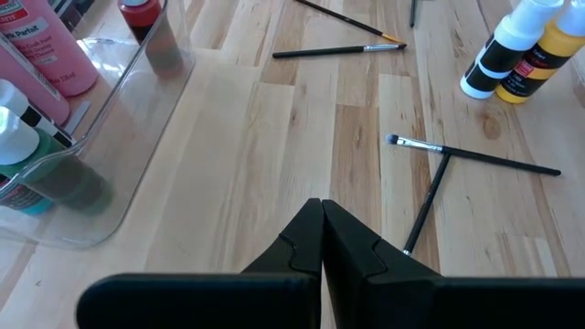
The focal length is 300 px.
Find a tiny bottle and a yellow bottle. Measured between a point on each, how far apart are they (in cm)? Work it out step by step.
Tiny bottle: pixel (518, 32), depth ≈ 24.4 cm
Yellow bottle: pixel (561, 41), depth ≈ 24.4 cm
Difference in the image plane ≈ 3.6 cm
Depth difference = 24.4 - 24.4 = 0.0 cm
Total distance = sqrt(difference in the image plane^2 + depth difference^2) = sqrt(3.6^2 + 0.0^2) = 3.6 cm
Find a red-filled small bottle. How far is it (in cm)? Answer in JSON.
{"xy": [163, 46], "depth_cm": 25.4}
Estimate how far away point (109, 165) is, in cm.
25.7
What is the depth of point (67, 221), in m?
0.237
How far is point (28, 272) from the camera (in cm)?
21.8
